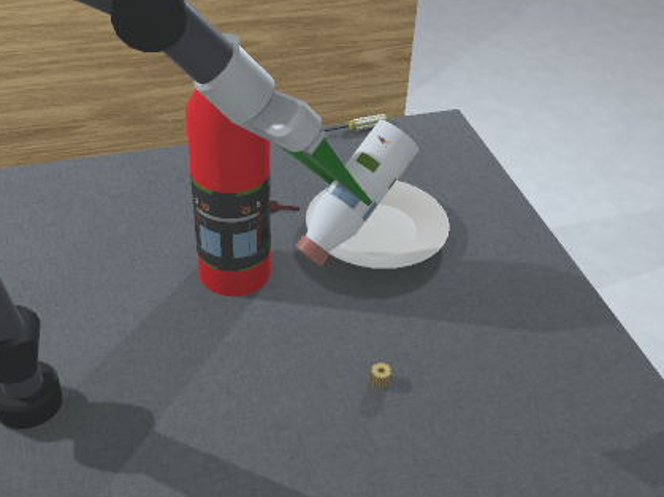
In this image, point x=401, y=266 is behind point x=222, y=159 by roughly 6.1 in.
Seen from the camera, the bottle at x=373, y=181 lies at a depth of 30.5 in.
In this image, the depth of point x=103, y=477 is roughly 32.8 in.
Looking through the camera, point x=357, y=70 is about 60.9 in away.
